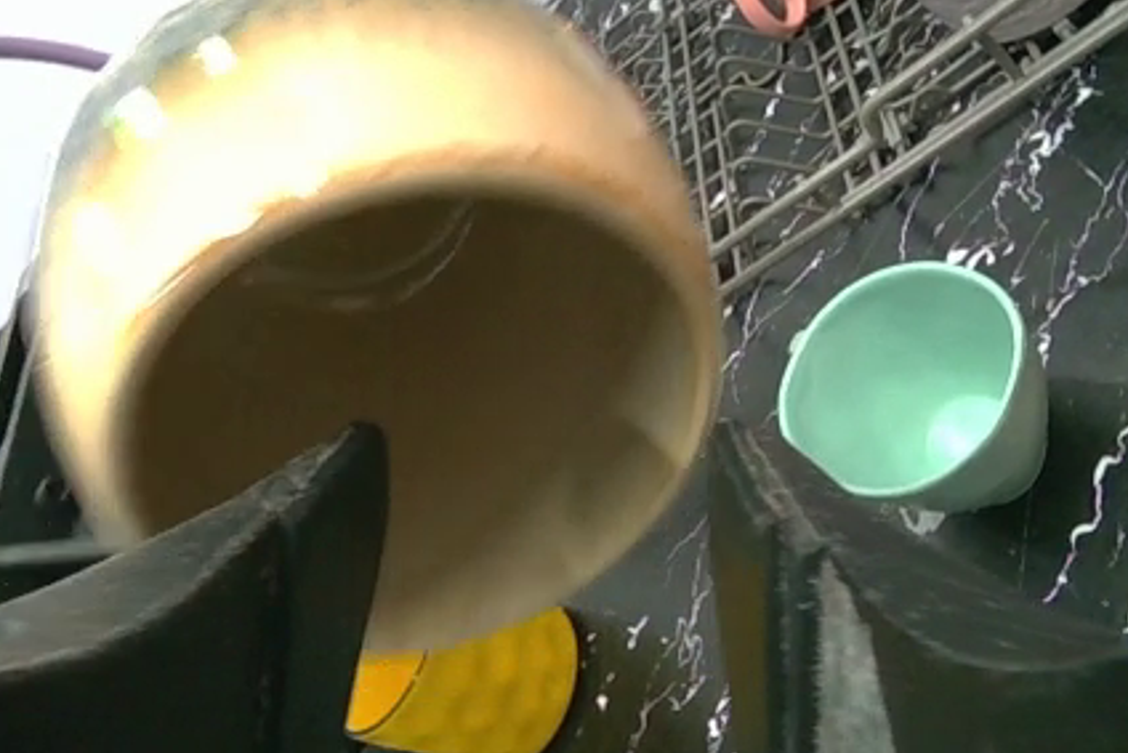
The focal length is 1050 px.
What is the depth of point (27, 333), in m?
0.24
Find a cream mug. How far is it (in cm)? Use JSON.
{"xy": [379, 283], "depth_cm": 20.1}
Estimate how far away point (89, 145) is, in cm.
13.4
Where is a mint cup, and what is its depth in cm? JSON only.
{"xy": [916, 384], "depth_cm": 38.8}
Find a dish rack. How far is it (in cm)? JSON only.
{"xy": [818, 110], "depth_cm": 55.0}
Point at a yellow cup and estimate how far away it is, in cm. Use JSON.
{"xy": [466, 687], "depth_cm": 44.4}
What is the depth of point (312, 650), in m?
0.10
